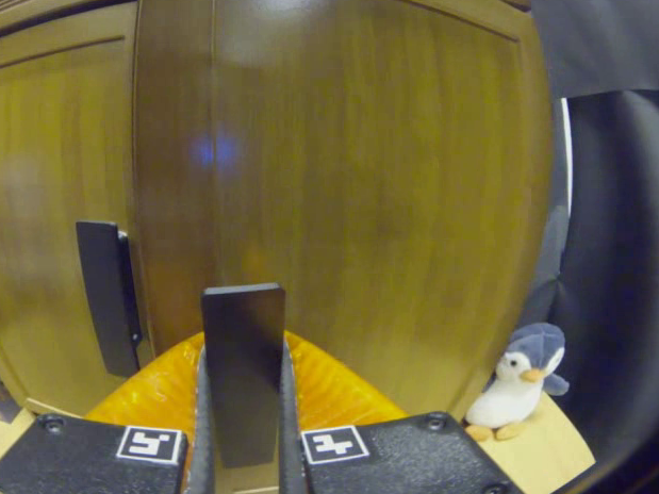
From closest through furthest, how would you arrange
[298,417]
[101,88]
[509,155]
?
[298,417], [101,88], [509,155]

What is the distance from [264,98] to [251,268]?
0.10 meters

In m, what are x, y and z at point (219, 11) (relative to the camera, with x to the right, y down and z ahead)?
(-0.047, -0.133, 0.125)

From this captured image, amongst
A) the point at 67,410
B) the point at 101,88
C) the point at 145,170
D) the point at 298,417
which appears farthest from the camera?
the point at 67,410

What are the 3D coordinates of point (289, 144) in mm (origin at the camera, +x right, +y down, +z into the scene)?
(-19, -59, 166)

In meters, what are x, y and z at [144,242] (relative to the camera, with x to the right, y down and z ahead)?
(-0.084, -0.001, 0.140)

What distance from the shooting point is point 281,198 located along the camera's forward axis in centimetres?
17.6

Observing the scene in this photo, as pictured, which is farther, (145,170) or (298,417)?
(145,170)

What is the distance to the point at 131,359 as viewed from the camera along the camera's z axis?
20.6cm

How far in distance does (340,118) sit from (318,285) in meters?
0.11

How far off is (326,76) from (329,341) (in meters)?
0.18

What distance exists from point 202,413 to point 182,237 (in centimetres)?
9.7

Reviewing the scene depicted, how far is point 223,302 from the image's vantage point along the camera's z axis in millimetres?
115

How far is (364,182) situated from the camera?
188mm

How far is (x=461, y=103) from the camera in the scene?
0.19 meters

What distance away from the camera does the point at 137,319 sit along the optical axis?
0.22 meters

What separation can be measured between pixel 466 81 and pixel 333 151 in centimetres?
11.0

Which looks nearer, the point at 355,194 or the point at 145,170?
the point at 145,170

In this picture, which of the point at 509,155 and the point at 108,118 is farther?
the point at 509,155

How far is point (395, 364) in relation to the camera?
0.860 ft

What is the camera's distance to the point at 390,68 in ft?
0.55

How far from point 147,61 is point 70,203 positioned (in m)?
0.15

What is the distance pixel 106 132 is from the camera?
18.0cm
